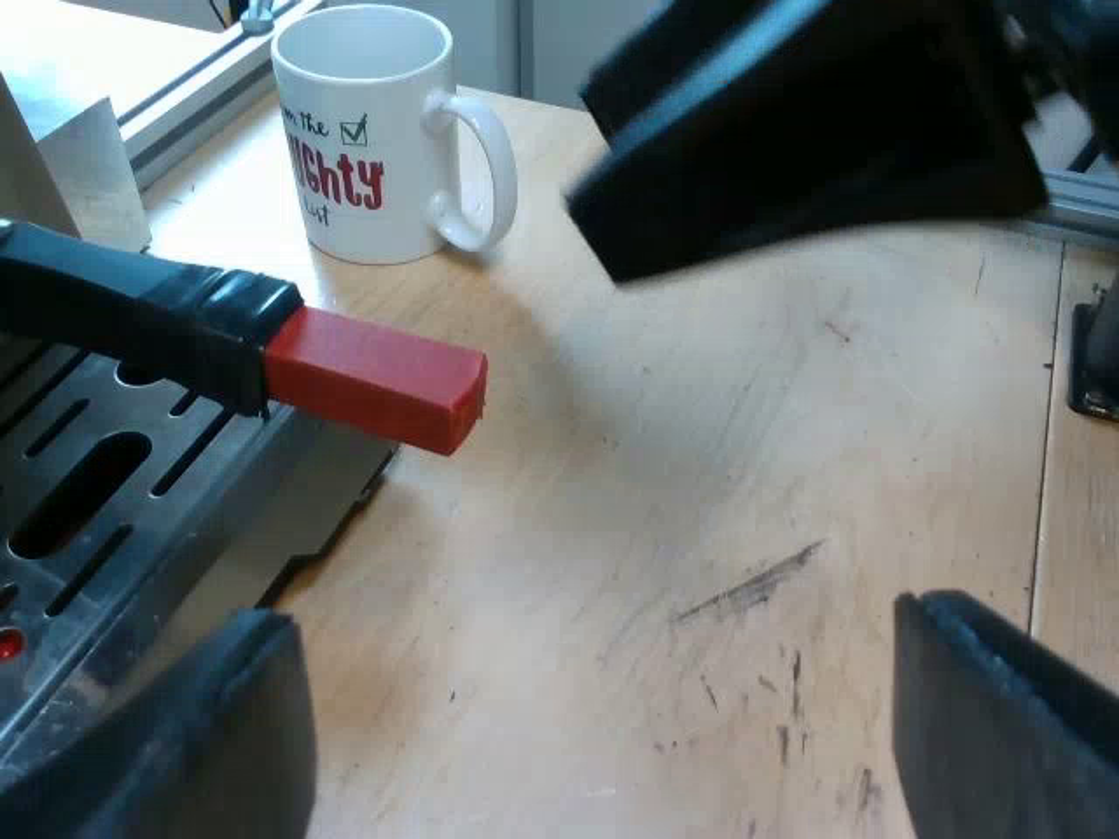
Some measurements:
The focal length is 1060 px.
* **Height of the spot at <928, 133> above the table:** 22 centimetres.
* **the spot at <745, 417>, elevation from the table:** 0 centimetres.
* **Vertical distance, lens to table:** 30 centimetres.
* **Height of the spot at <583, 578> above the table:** 0 centimetres.
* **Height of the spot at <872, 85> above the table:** 22 centimetres.
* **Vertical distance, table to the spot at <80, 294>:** 16 centimetres.
